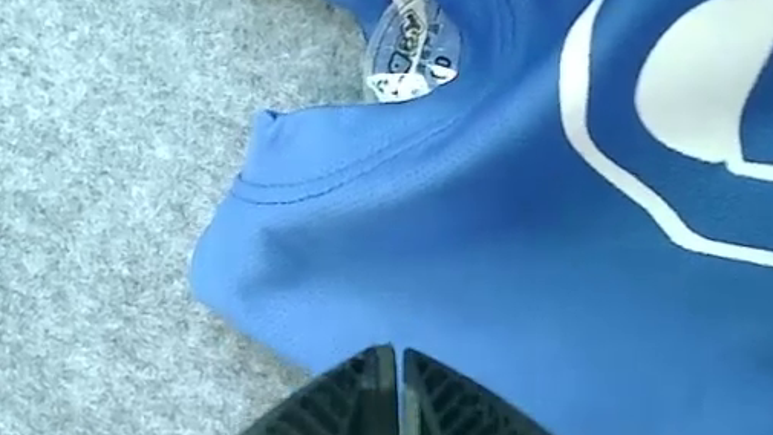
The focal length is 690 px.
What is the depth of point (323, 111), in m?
0.17
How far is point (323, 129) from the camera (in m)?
0.17
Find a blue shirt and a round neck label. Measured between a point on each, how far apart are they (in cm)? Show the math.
Blue shirt: at (649, 222), depth ≈ 15.5 cm
Round neck label: at (415, 43), depth ≈ 17.6 cm
Difference in the image plane ≈ 7.1 cm
Depth difference = 17.6 - 15.5 = 2.1 cm
Total distance = √(difference in the image plane² + depth difference²) = √(7.1² + 2.1²) = 7.4 cm
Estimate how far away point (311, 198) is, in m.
0.16
